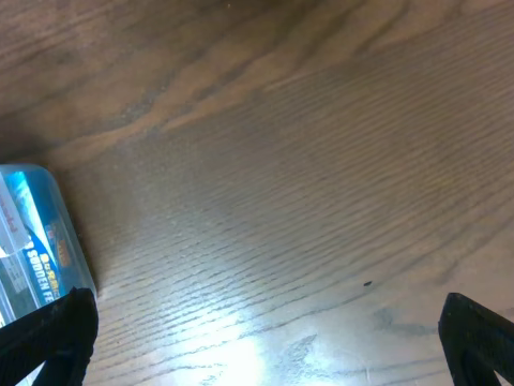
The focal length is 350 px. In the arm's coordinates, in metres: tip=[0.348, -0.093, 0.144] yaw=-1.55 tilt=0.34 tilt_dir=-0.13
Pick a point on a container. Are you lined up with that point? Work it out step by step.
Container: pixel (8, 264)
Going straight down, the gripper lands at: (257, 219)
Offset right in the picture ≈ -0.142 m
Offset up in the picture ≈ -0.017 m
Picture right, in the arm's axes = (cos(yaw), sin(yaw)) = (cos(-1.55), sin(-1.55)) = (0.021, -1.000)
Picture up, in the arm's axes = (-sin(yaw), cos(yaw)) = (1.000, 0.021)
Move = offset right * picture right + offset up * picture up = -0.142 * (0.021, -1.000) + (-0.017) * (1.000, 0.021) = (-0.020, 0.142) m
Target = tip + move = (0.348, -0.093) + (-0.020, 0.142) = (0.328, 0.049) m
Distance to move = sqrt((-0.020)^2 + 0.142^2) = 0.143 m
Lined up (within 0.02 m)? 0.143 >= 0.02, so no
